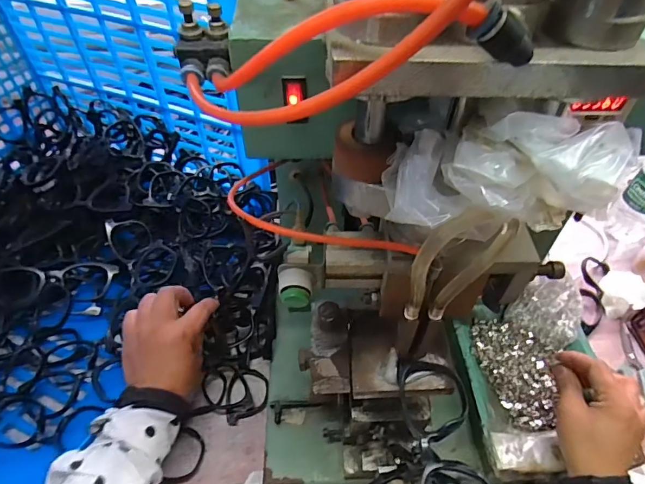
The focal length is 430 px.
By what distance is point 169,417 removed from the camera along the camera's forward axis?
0.39 meters

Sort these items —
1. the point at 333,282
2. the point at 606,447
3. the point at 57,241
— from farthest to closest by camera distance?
the point at 57,241, the point at 606,447, the point at 333,282

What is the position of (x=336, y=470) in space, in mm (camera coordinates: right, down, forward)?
(14, 219, 409)

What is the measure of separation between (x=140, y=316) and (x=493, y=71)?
38.6 cm

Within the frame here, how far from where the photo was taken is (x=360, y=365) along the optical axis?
13.04 inches

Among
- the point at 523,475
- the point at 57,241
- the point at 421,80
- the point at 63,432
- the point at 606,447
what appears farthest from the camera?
the point at 57,241

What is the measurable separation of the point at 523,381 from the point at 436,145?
35.8cm

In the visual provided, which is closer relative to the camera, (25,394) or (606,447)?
(606,447)

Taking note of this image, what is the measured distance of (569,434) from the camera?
1.197 feet

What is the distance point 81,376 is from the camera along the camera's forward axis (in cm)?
48.2

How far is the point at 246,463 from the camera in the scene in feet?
1.48

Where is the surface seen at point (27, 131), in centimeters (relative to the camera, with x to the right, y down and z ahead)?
(-44.7, -16.7, 67.6)

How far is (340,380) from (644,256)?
56.5cm

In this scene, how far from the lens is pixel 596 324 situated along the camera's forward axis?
1.863ft

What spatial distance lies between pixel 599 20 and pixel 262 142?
0.616ft

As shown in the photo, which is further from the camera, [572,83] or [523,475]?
[523,475]

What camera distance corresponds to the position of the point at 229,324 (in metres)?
0.56

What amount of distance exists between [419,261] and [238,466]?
349 millimetres

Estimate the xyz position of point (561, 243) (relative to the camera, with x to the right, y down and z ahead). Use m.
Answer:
(0.398, 0.002, 0.694)

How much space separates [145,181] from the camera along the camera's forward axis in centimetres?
58.7

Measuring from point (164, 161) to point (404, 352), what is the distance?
44.3 centimetres

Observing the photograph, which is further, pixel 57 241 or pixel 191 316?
pixel 57 241

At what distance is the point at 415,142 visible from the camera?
194 millimetres
